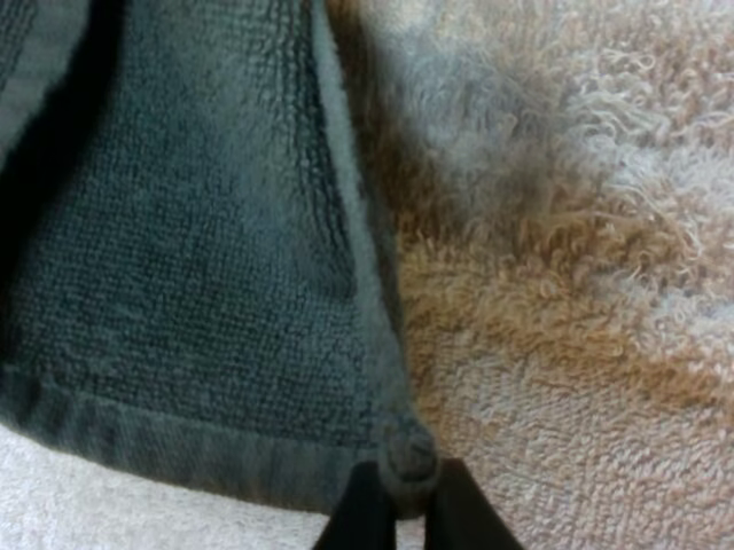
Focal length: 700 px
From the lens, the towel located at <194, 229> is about 15 centimeters away.
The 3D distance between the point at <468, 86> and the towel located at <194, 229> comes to 7 centimeters.
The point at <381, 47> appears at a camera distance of 17 centimeters.
